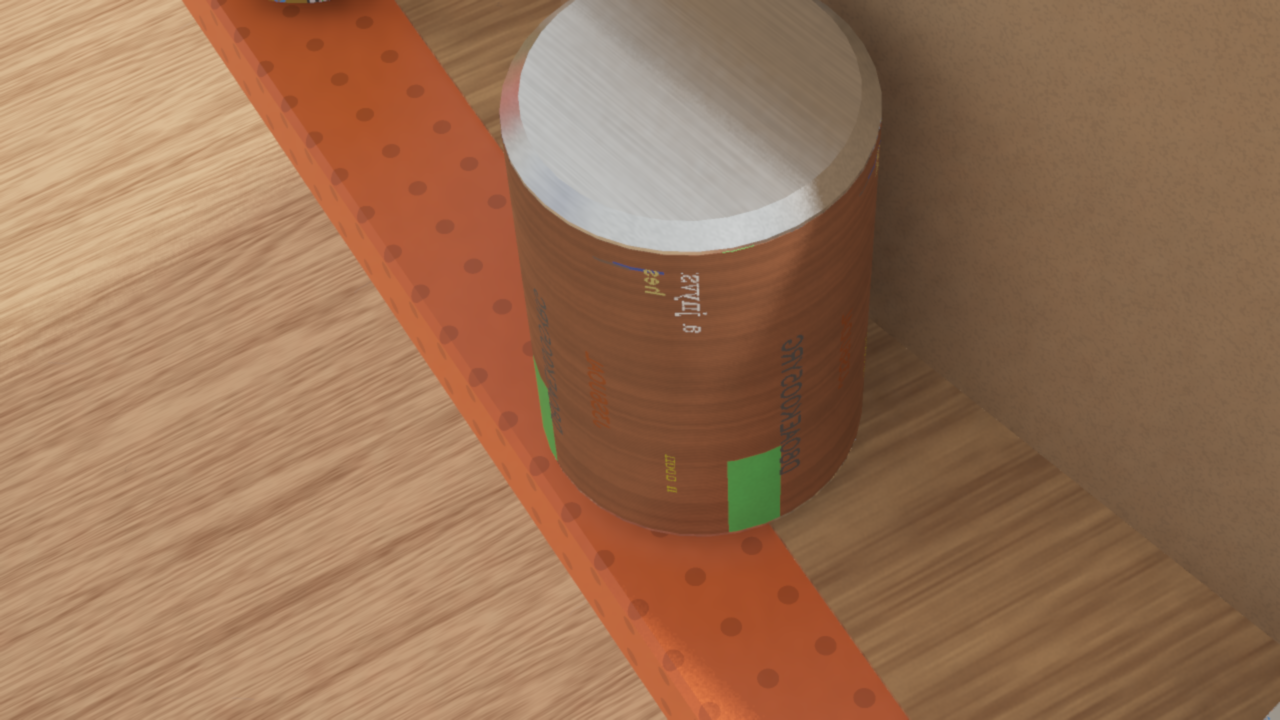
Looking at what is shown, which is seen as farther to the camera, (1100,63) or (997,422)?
(997,422)

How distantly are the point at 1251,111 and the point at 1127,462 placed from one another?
118 mm

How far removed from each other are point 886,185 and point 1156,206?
3.27 inches

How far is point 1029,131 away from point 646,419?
97mm

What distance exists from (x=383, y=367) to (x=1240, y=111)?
1.240 meters

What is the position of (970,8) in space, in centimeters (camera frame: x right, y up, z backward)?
(6.3, 6.7, -42.0)

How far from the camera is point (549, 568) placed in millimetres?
1481

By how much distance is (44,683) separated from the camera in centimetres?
144.7

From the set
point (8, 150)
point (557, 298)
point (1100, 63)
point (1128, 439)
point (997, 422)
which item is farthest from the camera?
point (8, 150)

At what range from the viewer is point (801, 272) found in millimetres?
420

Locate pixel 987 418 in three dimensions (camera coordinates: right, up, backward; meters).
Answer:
(0.080, -0.013, -0.508)

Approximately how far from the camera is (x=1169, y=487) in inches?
18.41

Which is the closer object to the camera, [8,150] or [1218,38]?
[1218,38]

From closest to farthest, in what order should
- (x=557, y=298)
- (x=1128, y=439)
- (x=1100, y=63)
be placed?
(x=1100, y=63) < (x=557, y=298) < (x=1128, y=439)

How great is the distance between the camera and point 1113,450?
47.6cm

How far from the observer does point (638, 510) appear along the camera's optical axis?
0.485 meters

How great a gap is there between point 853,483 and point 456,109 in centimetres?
15.2

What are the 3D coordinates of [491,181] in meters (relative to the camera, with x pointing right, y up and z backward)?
(-0.038, 0.045, -0.558)

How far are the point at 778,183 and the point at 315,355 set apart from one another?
1212mm

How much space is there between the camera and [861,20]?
1.482 ft

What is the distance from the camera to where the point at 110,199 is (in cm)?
168.6

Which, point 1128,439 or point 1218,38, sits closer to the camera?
point 1218,38

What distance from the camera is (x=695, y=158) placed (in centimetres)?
41.3
